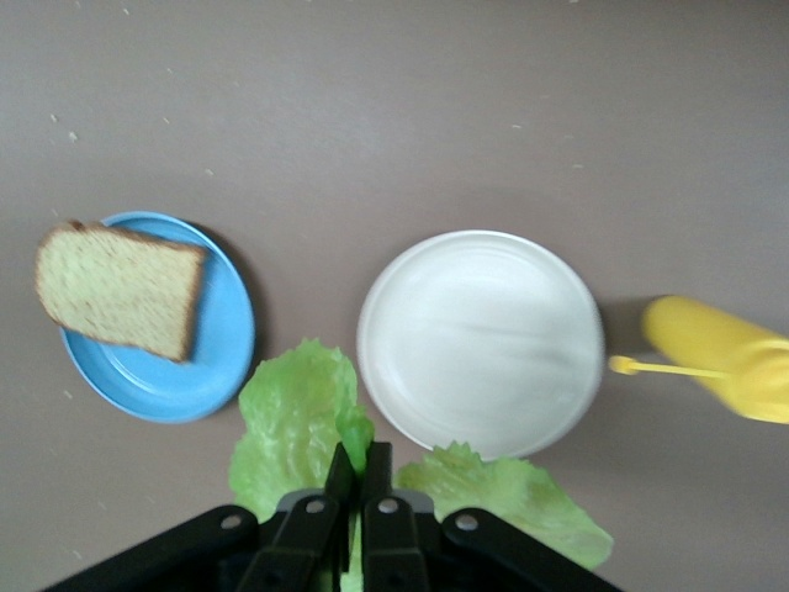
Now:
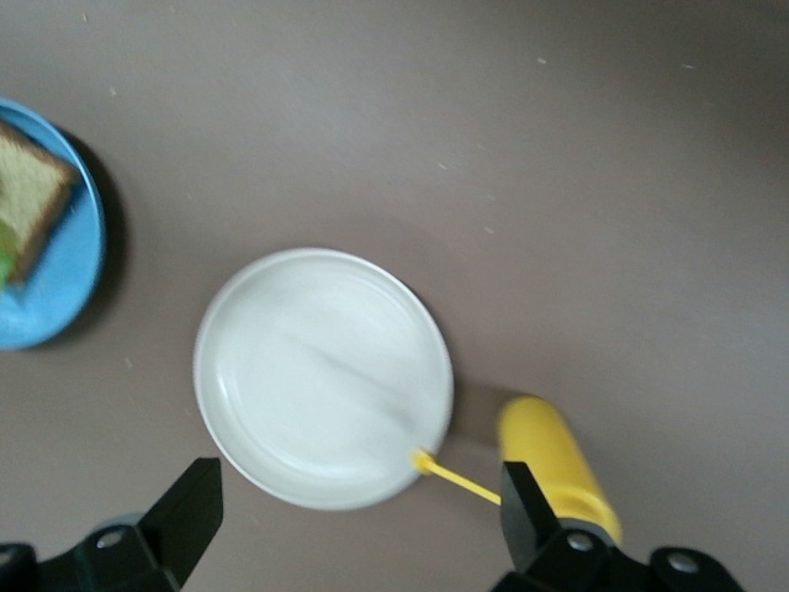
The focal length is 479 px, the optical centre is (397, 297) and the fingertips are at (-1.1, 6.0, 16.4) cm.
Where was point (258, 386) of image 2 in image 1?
[420, 376]
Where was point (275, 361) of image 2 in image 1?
[428, 349]
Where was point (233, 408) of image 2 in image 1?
[405, 401]
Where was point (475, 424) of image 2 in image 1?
[622, 339]
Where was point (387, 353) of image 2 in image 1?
[524, 304]
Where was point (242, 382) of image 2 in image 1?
[405, 377]
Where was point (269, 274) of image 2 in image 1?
[399, 275]
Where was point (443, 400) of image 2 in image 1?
[591, 325]
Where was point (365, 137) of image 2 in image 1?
[440, 127]
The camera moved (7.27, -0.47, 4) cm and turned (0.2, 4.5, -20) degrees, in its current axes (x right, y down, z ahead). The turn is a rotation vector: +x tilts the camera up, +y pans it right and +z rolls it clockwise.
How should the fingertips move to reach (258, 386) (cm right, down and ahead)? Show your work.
Same point in image 1: (420, 376)
Lens distortion: small
With the camera's turn undone = (420, 376) rotated by (-0.2, -4.5, 20) degrees = (354, 374)
Shift in x = 354 - 258 = 96 px
Pixels from centre = 354 - 397 = -43 px
Depth = (focal length × move right - pixels from centre × move ahead) / shift = (479 × 7.27 - (-43) × 4) / 96 = (3482.33 - (-172)) / 96 = 3654.33 / 96 = 38.1 cm
Right of the camera = (x - centre x) × depth / focal length = (258 - 397) × 38.1 / 479 = -11.1 cm
Down from the camera = (y - centre y) × depth / focal length = (386 - 297) × 38.1 / 479 = 7.1 cm
From the fingertips = (right, down, depth) - fingertips = (-11.1, 7.1, 38.1) - (-1.1, 6.0, 16.4) = (-10.0, 1.1, 21.7) cm
Between the fingers? no
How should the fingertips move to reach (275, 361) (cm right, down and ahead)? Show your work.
Same point in image 1: (428, 349)
Lens distortion: small
With the camera's turn undone = (428, 349) rotated by (-0.2, -4.5, 20) degrees = (371, 352)
Shift in x = 371 - 275 = 96 px
Pixels from centre = 371 - 397 = -26 px
Depth = (focal length × move right - pixels from centre × move ahead) / shift = (479 × 7.27 - (-26) × 4) / 96 = (3482.33 - (-104)) / 96 = 3586.33 / 96 = 37.4 cm
Right of the camera = (x - centre x) × depth / focal length = (275 - 397) × 37.4 / 479 = -9.5 cm
Down from the camera = (y - centre y) × depth / focal length = (361 - 297) × 37.4 / 479 = 5.0 cm
From the fingertips = (right, down, depth) - fingertips = (-9.5, 5.0, 37.4) - (-1.1, 6.0, 16.4) = (-8.4, -1.0, 21.0) cm
Between the fingers? no
